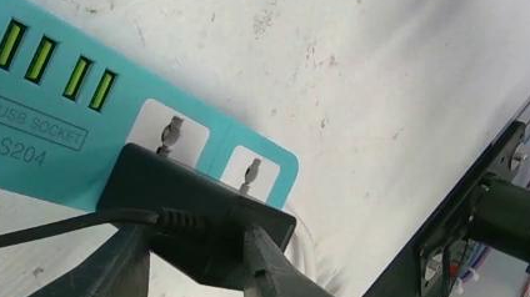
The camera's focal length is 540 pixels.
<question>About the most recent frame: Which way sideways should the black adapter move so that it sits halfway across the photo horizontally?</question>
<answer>Right</answer>
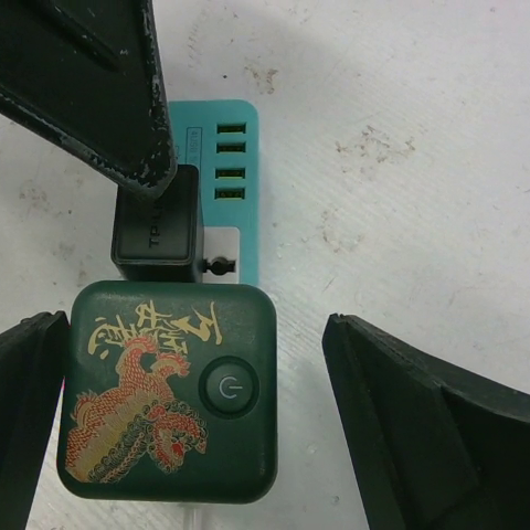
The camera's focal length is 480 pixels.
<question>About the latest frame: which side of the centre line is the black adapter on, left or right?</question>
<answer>Left</answer>
